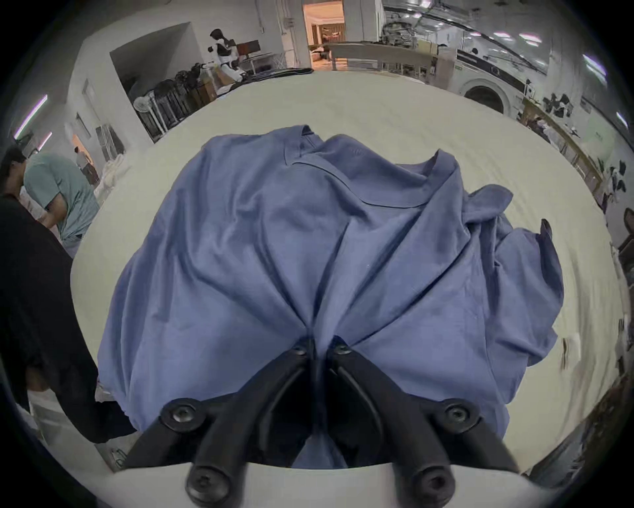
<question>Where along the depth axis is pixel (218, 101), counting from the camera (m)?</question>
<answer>0.43 meters</answer>
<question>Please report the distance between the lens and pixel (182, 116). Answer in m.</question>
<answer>2.74 meters</answer>
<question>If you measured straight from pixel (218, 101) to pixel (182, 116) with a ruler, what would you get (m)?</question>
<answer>4.39 meters</answer>
